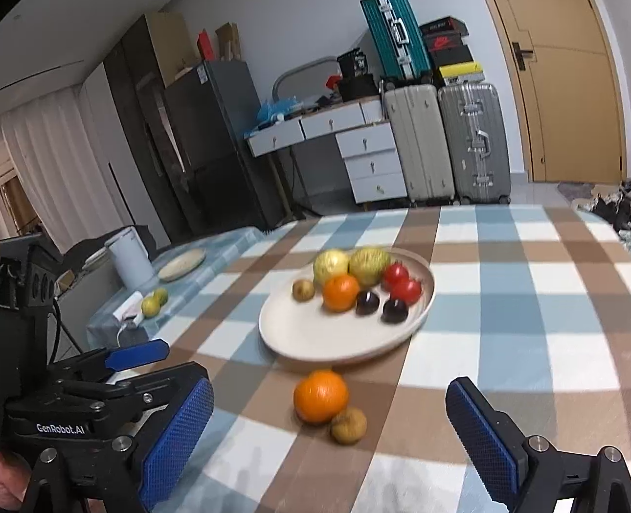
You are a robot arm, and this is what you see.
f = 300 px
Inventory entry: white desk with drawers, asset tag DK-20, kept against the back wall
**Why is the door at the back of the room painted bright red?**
It's not red; it's tan.

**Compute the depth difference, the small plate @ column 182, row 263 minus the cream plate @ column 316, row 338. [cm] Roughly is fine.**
69

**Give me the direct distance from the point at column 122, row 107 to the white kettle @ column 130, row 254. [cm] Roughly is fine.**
234

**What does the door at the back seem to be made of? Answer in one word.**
Wood

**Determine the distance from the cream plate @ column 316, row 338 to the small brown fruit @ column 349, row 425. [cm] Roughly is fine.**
13

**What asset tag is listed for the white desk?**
The white desk's asset tag is DK-20.

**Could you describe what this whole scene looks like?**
A black gripper with blue ribbed pads reaches over a table with a checked cloth, where a white plate holds assorted fruit and more fruit sits beside it. Behind it are a white desk with drawers, several suitcases, a dark fridge and a wooden door. A smaller table with a blue cover stands at the left.

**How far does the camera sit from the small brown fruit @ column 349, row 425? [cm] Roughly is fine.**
18

